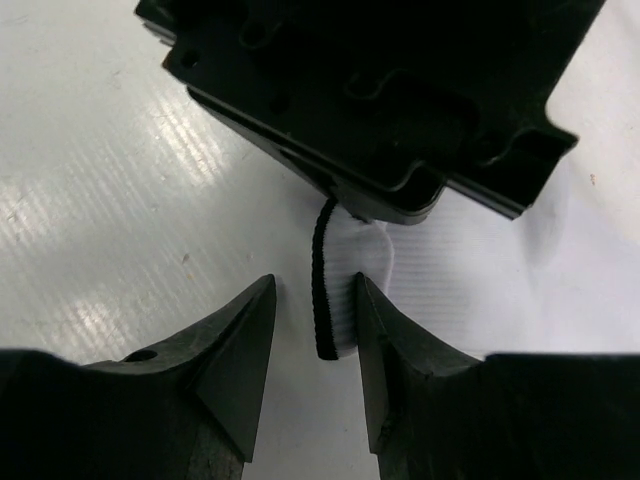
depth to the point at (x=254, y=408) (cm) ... 11.1
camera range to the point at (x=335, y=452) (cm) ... 15.3
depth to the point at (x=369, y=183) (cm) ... 6.9
